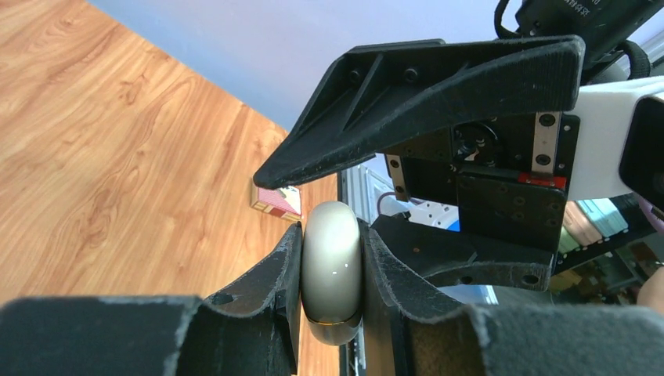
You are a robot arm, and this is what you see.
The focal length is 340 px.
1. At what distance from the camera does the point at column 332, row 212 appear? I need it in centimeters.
The depth is 13.2 cm.
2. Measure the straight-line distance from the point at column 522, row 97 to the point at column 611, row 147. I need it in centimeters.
Close to 5.8 cm.
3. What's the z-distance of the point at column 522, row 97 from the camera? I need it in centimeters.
11.9 cm or so.
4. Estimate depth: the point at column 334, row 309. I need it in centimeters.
11.4 cm from the camera.
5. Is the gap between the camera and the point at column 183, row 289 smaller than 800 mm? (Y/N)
Y
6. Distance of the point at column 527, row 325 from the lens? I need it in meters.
I'd say 0.033 m.
